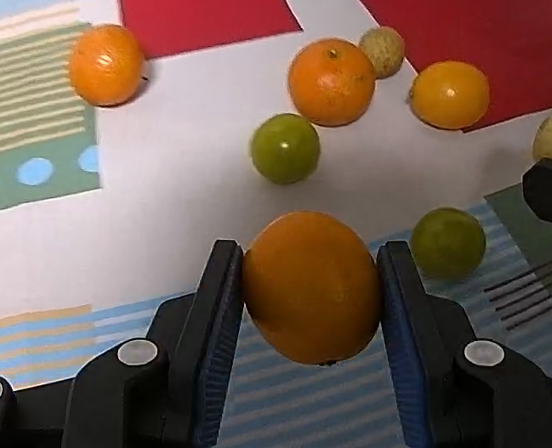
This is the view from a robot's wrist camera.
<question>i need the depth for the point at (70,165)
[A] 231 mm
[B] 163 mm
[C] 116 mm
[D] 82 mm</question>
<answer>A</answer>
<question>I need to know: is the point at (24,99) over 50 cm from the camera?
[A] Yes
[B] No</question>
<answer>B</answer>
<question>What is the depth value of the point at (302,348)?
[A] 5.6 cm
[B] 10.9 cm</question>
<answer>B</answer>
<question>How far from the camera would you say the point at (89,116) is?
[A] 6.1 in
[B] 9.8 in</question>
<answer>B</answer>
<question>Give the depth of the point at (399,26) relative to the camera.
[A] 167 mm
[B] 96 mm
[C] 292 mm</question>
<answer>C</answer>
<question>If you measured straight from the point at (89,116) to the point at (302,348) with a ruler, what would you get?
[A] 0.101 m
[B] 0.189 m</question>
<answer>B</answer>
